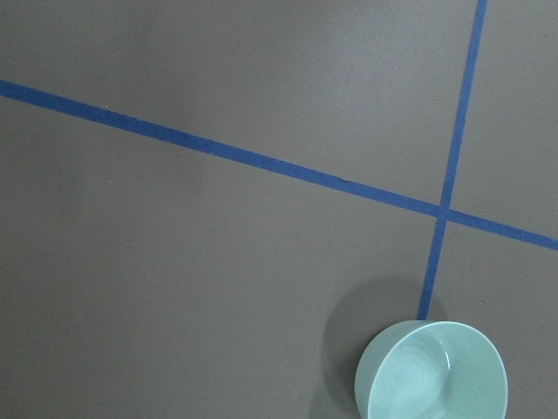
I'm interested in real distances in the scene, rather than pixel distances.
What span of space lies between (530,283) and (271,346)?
24.4cm

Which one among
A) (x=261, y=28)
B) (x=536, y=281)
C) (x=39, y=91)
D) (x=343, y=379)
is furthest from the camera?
(x=536, y=281)

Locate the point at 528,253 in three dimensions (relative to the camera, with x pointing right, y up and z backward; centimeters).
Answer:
(22.6, -3.8, -36.6)

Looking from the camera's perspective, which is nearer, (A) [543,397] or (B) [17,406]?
(B) [17,406]

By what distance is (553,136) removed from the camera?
0.371m

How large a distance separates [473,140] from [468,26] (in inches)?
3.83

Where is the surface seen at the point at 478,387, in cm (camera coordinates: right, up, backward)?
(15.8, -13.9, -31.9)

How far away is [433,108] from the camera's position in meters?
0.339

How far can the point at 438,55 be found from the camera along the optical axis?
34.0 centimetres

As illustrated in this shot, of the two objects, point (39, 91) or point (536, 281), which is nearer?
point (39, 91)

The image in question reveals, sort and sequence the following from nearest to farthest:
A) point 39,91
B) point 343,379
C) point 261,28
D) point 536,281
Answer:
point 39,91, point 261,28, point 343,379, point 536,281

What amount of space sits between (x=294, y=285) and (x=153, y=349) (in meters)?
0.112

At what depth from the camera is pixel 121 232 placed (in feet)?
0.922

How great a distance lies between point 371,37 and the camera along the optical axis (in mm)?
325

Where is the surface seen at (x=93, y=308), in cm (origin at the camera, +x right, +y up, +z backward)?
(-12.7, -6.7, -27.8)

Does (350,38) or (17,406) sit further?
(350,38)

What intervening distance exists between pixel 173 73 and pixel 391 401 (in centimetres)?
30.4

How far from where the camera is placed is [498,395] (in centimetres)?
30.7

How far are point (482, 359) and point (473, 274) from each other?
2.83 inches

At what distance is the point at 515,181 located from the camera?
0.361 m

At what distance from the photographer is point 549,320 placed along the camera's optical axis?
0.373 m

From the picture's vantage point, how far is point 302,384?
31.5 centimetres

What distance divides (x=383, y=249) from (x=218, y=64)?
19.2cm
